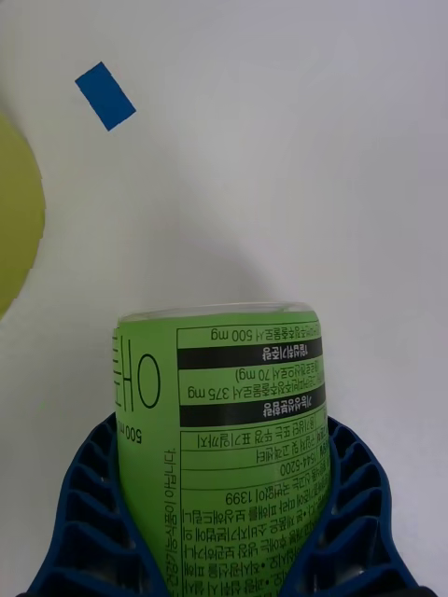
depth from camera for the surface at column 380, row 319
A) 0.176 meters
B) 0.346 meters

A

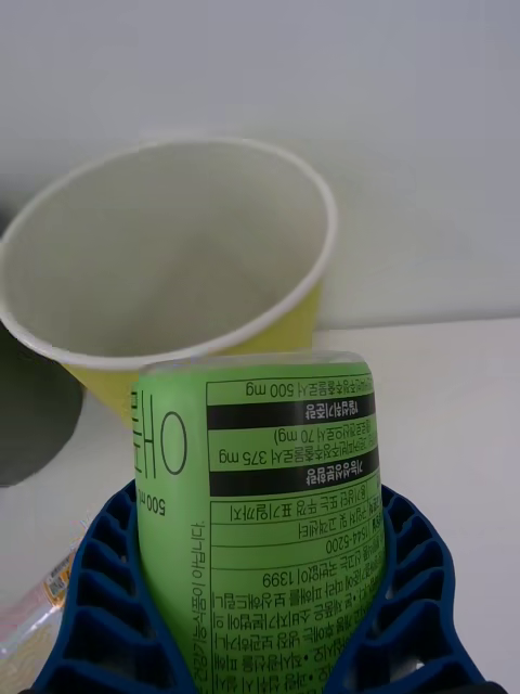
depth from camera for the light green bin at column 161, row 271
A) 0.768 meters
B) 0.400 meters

B

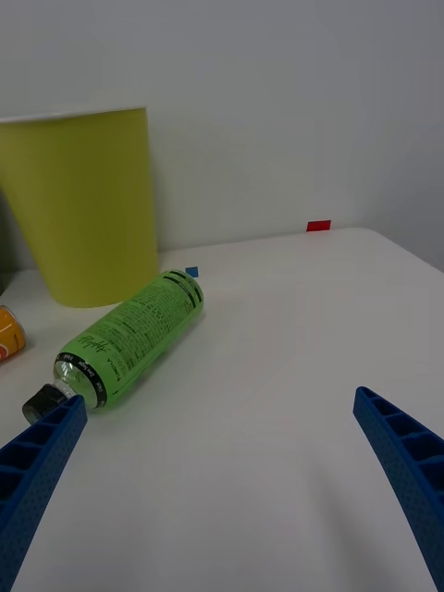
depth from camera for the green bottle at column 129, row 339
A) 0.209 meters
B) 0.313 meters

B

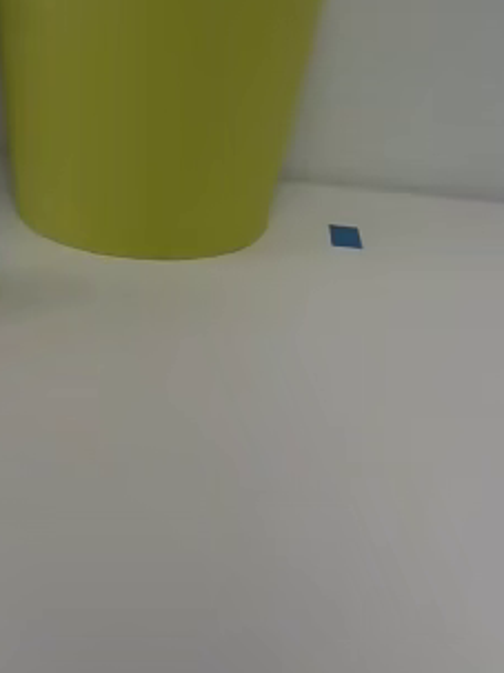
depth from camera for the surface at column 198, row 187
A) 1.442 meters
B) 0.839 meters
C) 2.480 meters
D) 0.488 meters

D

